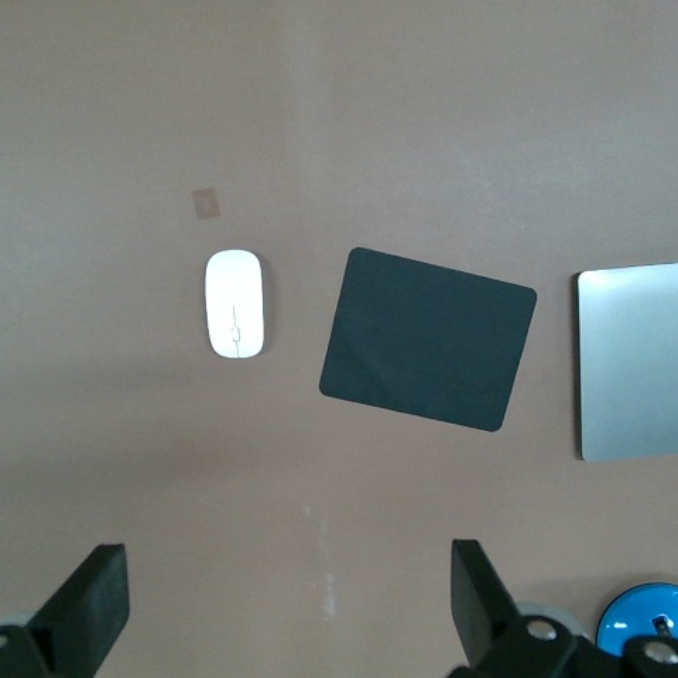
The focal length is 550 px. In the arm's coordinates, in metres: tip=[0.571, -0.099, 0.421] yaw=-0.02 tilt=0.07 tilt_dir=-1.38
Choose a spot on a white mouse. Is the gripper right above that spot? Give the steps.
White mouse: at (235, 321)
Spot straight below the gripper: (311, 341)
Gap right in the picture ~ -0.079 m
Gap up in the picture ~ 0.025 m
Picture right, in the arm's axes = (cos(yaw), sin(yaw)) = (cos(-0.02), sin(-0.02)) = (1.000, -0.020)
Picture up, in the arm's axes = (-sin(yaw), cos(yaw)) = (0.020, 1.000)
Move = gap right * picture right + gap up * picture up = -0.079 * (1.000, -0.020) + 0.025 * (0.020, 1.000) = (-0.079, 0.027) m
Goal = tip + move = (0.571, -0.099) + (-0.079, 0.027) = (0.492, -0.072) m
Distance to move = sqrt((-0.079)**2 + 0.027**2) = 0.083 m
Lined up (within 0.02 m)? 0.083 >= 0.02, so no
